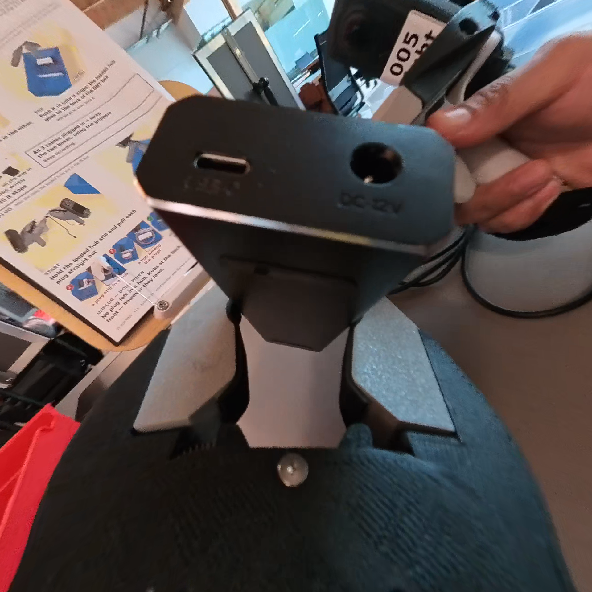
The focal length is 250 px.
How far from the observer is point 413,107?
107 millimetres

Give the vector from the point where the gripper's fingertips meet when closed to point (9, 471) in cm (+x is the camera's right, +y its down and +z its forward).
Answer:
(-26.9, 18.0, 8.1)

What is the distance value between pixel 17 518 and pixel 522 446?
29.1cm

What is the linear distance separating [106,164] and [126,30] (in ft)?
24.428

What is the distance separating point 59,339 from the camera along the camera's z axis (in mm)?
1887

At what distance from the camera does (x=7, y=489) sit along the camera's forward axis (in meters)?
0.234

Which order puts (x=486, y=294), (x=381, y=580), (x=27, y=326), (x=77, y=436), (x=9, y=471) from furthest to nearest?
1. (x=27, y=326)
2. (x=9, y=471)
3. (x=486, y=294)
4. (x=77, y=436)
5. (x=381, y=580)

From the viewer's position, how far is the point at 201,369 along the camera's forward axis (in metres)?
0.075

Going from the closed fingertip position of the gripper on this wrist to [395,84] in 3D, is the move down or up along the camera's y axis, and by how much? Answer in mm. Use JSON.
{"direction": "up", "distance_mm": 143}

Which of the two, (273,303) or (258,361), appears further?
(258,361)

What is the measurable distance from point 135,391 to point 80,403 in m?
0.570

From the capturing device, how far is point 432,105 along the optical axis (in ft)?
0.384

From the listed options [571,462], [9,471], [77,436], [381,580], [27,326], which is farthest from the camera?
[27,326]

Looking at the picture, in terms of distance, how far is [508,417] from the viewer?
13.6 cm

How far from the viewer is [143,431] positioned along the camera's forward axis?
60 millimetres

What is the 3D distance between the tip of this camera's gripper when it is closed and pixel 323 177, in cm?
11.3

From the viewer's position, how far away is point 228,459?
0.051 metres

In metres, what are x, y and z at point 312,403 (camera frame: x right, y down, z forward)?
(0.013, 0.089, 0.206)

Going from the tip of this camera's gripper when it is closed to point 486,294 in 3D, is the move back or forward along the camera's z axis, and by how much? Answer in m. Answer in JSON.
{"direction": "forward", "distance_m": 0.033}

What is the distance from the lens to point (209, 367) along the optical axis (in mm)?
76

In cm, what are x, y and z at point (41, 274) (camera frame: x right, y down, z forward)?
(-27.4, -2.3, 26.8)

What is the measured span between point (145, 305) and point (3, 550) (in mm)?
196

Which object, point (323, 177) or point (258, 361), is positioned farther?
point (258, 361)

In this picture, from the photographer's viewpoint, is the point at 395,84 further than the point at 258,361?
No

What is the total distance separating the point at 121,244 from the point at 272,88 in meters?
0.804

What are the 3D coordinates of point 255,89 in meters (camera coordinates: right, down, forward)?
(-0.124, -0.632, 0.761)

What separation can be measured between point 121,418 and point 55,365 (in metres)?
2.292
